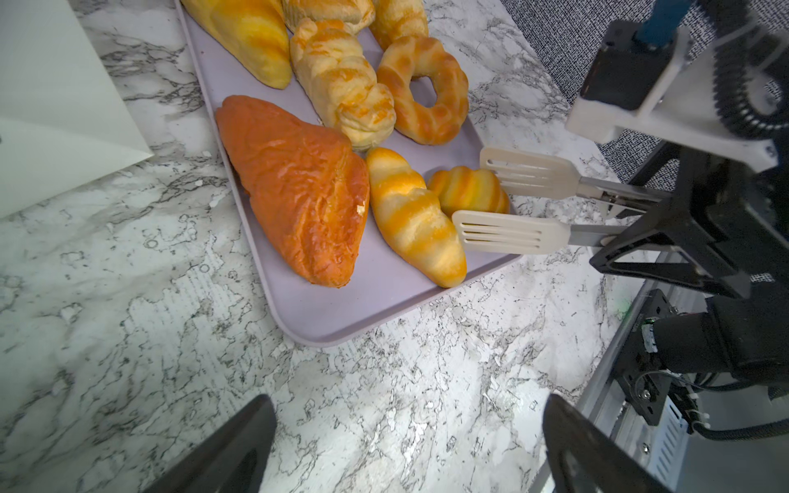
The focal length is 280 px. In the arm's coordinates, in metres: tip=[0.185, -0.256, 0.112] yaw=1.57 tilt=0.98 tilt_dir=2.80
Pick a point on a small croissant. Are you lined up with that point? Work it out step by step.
Small croissant: pixel (467, 190)
Where the gripper would land if it went straight down: (330, 402)
Gap right in the image ≈ 0.096 m
Gap up in the image ≈ 0.158 m
Image right, in the arm's axes = (cos(yaw), sin(yaw)) = (cos(1.57), sin(1.57)) = (0.001, 1.000)
Image up, in the arm's axes = (-sin(yaw), cos(yaw)) = (-1.000, 0.001)
Move = gap right · image right + gap up · image up = 0.096 · (0.001, 1.000) + 0.158 · (-1.000, 0.001) = (-0.158, 0.096) m
Goal = tip + move = (0.185, -0.256) + (-0.158, 0.096) = (0.027, -0.160) m
Distance to move = √((-0.158)² + 0.096²) = 0.185 m
Lined up (within 0.02 m)? 0.185 ≥ 0.02, so no
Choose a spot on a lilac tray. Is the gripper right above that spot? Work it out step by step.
Lilac tray: pixel (341, 315)
Where the gripper would land if it went straight down: (330, 402)
Gap right in the image ≈ 0.002 m
Gap up in the image ≈ 0.053 m
Image right, in the arm's axes = (cos(yaw), sin(yaw)) = (cos(1.57), sin(1.57)) = (0.001, 1.000)
Image up, in the arm's axes = (-sin(yaw), cos(yaw)) = (-1.000, 0.001)
Move = gap right · image right + gap up · image up = 0.002 · (0.001, 1.000) + 0.053 · (-1.000, 0.001) = (-0.053, 0.002) m
Goal = tip + move = (0.185, -0.256) + (-0.053, 0.002) = (0.132, -0.254) m
Distance to move = √((-0.053)² + 0.002²) = 0.053 m
Lined up (within 0.02 m)? 0.053 ≥ 0.02, so no
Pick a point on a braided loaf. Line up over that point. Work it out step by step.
Braided loaf: pixel (341, 81)
Where the gripper would land if it went straight down: (330, 402)
Gap right in the image ≈ -0.025 m, after correcting for the viewing angle (in raw pixels, the point is right of the landing spot)
Gap up in the image ≈ 0.217 m
Image right, in the arm's axes = (cos(yaw), sin(yaw)) = (cos(1.57), sin(1.57)) = (0.001, 1.000)
Image up, in the arm's axes = (-sin(yaw), cos(yaw)) = (-1.000, 0.001)
Move = gap right · image right + gap up · image up = -0.025 · (0.001, 1.000) + 0.217 · (-1.000, 0.001) = (-0.217, -0.025) m
Goal = tip + move = (0.185, -0.256) + (-0.217, -0.025) = (-0.032, -0.281) m
Distance to move = √((-0.217)² + (-0.025)²) = 0.218 m
Lined up before moving (within 0.02 m)? 0.218 ≥ 0.02, so no
